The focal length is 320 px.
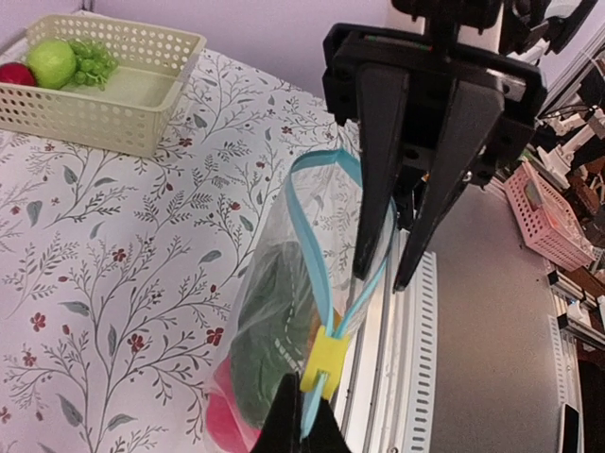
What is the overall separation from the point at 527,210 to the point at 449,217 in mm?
265

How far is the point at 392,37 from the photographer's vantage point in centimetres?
12.0

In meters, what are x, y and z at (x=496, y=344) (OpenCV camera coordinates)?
(0.297, 0.185, 0.399)

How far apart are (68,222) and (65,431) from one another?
0.203m

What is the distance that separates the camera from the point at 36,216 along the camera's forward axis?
26.0 centimetres

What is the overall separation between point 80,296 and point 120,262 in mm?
52

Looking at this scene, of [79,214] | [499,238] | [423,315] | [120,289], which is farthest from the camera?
[499,238]

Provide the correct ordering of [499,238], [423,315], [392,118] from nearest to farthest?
1. [392,118]
2. [423,315]
3. [499,238]

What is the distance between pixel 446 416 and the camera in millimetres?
306

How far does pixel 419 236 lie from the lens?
119 millimetres

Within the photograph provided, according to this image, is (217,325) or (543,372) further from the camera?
(543,372)

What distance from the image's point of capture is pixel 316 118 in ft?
1.760

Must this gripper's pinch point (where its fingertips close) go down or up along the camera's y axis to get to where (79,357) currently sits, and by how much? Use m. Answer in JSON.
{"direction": "down", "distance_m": 0.064}

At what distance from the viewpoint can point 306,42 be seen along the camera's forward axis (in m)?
0.569

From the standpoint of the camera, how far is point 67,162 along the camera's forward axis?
30.8 centimetres

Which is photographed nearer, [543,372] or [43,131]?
[43,131]

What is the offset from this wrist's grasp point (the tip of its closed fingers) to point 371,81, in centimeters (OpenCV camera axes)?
(2.8, -10.6, 2.1)

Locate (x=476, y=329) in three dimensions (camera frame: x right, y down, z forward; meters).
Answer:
(0.256, 0.156, 0.400)

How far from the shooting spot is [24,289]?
22.0 cm

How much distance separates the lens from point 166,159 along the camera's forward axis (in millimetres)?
368

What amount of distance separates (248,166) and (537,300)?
0.591 metres

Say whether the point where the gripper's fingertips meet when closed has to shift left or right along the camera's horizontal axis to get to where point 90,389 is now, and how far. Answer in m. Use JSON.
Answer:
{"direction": "left", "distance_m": 0.174}

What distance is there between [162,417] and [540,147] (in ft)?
4.615

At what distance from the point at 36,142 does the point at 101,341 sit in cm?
26.6

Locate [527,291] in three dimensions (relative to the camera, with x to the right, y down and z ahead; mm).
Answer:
(440, 133, 507)

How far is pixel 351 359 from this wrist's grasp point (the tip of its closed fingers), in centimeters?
24.3

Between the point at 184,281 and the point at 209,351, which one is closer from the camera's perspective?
the point at 209,351
